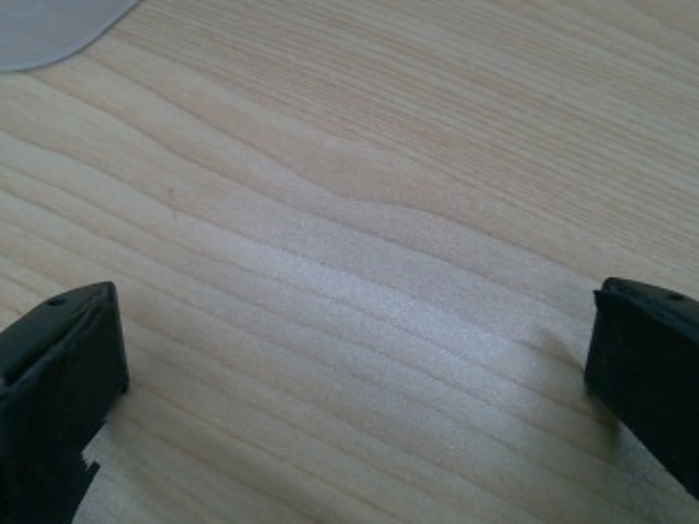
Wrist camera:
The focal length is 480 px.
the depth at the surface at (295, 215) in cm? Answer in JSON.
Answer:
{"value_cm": 11.3}
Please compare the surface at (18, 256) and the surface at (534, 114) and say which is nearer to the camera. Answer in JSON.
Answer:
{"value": "surface at (18, 256)"}
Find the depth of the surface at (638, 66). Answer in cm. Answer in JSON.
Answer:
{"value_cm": 14.3}
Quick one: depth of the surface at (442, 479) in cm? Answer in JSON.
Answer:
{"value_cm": 8.8}
